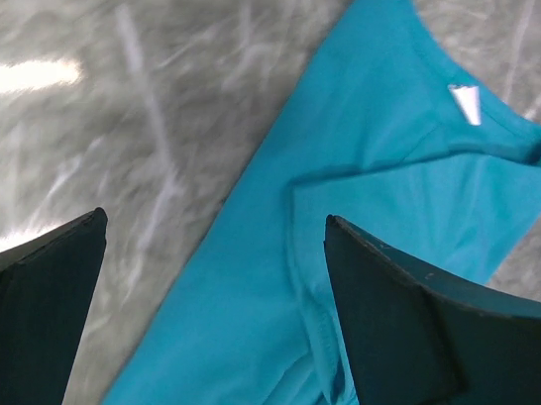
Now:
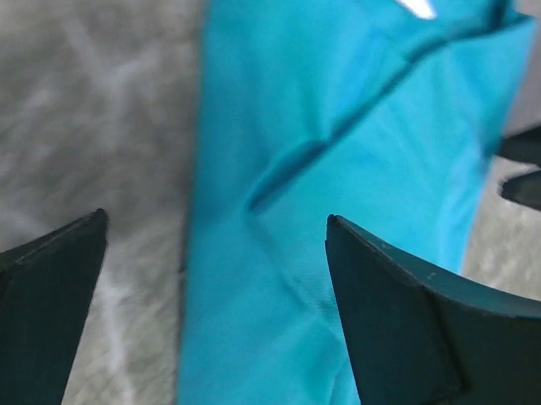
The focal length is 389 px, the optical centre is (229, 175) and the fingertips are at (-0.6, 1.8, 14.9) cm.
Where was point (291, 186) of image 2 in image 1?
[324, 183]
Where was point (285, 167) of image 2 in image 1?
[326, 172]
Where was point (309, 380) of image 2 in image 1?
[261, 365]
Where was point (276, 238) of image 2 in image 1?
[297, 219]
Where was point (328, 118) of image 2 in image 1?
[372, 155]
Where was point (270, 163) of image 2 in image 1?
[318, 164]
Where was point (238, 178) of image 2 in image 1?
[291, 159]
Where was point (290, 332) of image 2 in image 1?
[271, 305]
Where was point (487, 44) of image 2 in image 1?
[518, 168]
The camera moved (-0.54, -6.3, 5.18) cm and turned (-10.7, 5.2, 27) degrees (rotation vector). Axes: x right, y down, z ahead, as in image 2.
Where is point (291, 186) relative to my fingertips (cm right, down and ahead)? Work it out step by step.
In image 1: (324, 183)
Lens distortion: small
With the camera's turn undone = (324, 183) rotated by (10.7, -5.2, -27) degrees = (267, 76)
Shift in y = 76 - 186 = -110 px
Pixels from centre = 76 - 175 = -99 px
Depth = (focal length × move down - pixels from centre × move ahead) / shift = (389 × (-6.3) - (-99) × 5.18) / (-110) = (-2450.7 - (-512.82)) / (-110) = -1937.88 / (-110) = 17.6 cm
Right of the camera = (x - centre x) × depth / focal length = (291 - 229) × 17.6 / 389 = 2.8 cm
Down from the camera = (y - centre y) × depth / focal length = (186 - 175) × 17.6 / 389 = 0.5 cm
From the fingertips = (right, down, depth) - fingertips = (2.8, 0.5, 17.6) - (-0.6, 1.8, 14.9) = (3.4, -1.3, 2.7) cm
Is that point where the fingertips would close? no
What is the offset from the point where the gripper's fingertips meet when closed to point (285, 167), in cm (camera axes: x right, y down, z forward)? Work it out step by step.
In image 1: (326, 172)
Lens distortion: small
With the camera's turn undone = (326, 172) rotated by (10.7, -5.2, -27) degrees = (264, 65)
Shift in y = 65 - 167 = -102 px
Pixels from centre = 65 - 175 = -110 px
Depth = (focal length × move down - pixels from centre × move ahead) / shift = (389 × (-6.3) - (-110) × 5.18) / (-102) = (-2450.7 - (-569.8)) / (-102) = -1880.9 / (-102) = 18.4 cm
Right of the camera = (x - centre x) × depth / focal length = (285 - 229) × 18.4 / 389 = 2.6 cm
Down from the camera = (y - centre y) × depth / focal length = (167 - 175) × 18.4 / 389 = -0.4 cm
From the fingertips = (right, down, depth) - fingertips = (2.6, -0.4, 18.4) - (-0.6, 1.8, 14.9) = (3.2, -2.2, 3.5) cm
Is that point where the fingertips would close? no
